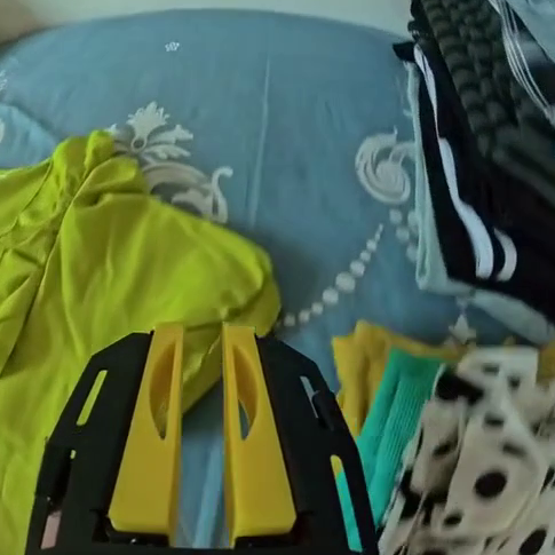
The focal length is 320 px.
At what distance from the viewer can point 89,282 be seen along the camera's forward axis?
0.29 metres

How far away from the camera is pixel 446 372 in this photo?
18.1 centimetres

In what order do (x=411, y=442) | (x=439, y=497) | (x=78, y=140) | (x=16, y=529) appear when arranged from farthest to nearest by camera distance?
(x=78, y=140)
(x=16, y=529)
(x=411, y=442)
(x=439, y=497)

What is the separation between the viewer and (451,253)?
0.955 ft

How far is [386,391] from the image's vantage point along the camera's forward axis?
0.19 m

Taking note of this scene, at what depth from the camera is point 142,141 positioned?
37.1cm

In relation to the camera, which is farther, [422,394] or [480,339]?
[480,339]

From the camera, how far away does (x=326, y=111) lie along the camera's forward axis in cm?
40.1

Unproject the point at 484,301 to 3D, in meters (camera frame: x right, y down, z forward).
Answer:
(0.224, 0.016, 0.315)

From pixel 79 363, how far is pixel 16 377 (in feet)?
0.30

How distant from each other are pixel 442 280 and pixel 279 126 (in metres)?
0.26

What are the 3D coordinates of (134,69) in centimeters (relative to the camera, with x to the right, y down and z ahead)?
(-20.0, -33.6, 41.9)

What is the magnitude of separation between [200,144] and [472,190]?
298 millimetres

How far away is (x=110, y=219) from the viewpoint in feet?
1.02

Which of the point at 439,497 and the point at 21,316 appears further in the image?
the point at 21,316

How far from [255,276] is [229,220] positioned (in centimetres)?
8.1

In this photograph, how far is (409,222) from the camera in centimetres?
35.5

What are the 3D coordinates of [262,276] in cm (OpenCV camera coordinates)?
(-1.3, -0.1, 29.4)

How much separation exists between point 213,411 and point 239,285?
11.9cm

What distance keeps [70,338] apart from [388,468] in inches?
11.94

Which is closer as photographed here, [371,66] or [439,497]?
[439,497]

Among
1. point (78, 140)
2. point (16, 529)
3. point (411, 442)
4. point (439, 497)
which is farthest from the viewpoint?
point (78, 140)

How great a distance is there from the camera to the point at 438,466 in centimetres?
14.2
